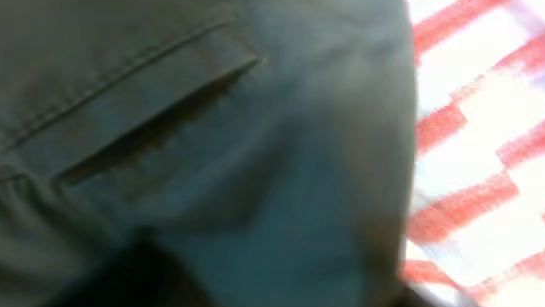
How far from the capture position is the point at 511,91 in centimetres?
11.7

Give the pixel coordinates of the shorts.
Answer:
[184, 120]

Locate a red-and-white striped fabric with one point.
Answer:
(494,129)

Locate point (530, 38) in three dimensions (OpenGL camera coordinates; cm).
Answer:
(8.8, 3.9, -11.5)

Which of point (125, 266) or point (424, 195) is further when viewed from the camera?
point (424, 195)

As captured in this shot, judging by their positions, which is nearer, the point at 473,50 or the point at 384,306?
the point at 384,306

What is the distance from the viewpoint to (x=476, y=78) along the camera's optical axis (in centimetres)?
11.6

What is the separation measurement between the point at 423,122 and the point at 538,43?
46 millimetres

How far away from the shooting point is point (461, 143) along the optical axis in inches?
4.65

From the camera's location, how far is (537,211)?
12.0 centimetres

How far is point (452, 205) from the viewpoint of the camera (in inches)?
4.72

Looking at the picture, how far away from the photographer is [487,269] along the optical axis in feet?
0.399

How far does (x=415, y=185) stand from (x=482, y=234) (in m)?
0.029

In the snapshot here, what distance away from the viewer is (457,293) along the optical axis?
0.122m

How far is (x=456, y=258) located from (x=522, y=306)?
0.094ft

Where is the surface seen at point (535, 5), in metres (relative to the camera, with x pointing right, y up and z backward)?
(0.089, 0.050, -0.115)

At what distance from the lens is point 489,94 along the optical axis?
117 millimetres

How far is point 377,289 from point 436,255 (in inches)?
2.46
